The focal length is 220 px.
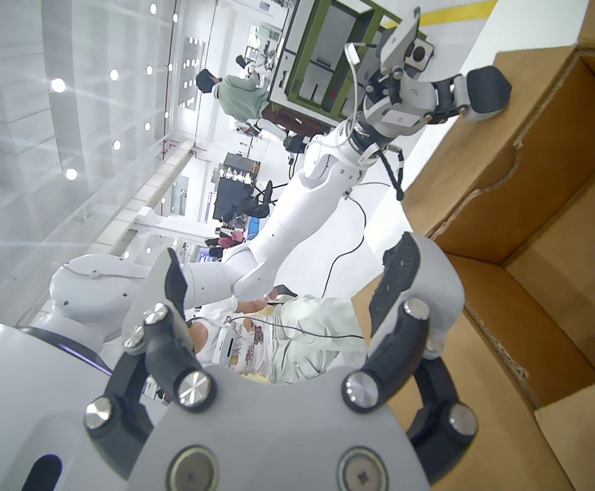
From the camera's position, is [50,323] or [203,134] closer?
[50,323]

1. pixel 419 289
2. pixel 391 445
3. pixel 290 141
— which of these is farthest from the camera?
pixel 290 141

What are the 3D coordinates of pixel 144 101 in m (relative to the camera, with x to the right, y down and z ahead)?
(-3.189, -3.122, 4.748)

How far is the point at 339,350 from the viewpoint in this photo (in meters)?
0.840

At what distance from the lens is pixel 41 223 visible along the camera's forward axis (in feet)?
11.613

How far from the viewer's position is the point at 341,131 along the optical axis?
30.7 cm

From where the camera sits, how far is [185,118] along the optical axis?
5631 millimetres

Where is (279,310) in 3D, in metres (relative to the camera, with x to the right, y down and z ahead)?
(-0.040, 0.345, 1.071)

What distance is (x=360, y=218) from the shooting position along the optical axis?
5.365 ft

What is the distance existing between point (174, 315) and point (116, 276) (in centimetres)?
34.6

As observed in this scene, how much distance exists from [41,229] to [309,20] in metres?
5.052

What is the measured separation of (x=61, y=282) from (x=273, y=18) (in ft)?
20.397

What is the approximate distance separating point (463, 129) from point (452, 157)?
3.4 centimetres

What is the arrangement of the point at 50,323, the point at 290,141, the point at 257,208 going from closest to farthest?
1. the point at 50,323
2. the point at 290,141
3. the point at 257,208

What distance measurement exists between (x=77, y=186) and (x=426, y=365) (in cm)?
570.6

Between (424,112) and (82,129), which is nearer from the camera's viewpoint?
(424,112)

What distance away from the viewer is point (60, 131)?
10.911 feet

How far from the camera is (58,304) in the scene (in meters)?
0.297

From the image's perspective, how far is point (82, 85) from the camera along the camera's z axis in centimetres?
336.4

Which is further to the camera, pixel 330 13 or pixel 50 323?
pixel 330 13

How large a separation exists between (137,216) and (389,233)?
5.996 metres

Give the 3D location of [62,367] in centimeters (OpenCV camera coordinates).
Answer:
(-23.5, 13.4, 21.5)

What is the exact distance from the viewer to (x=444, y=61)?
1.115m
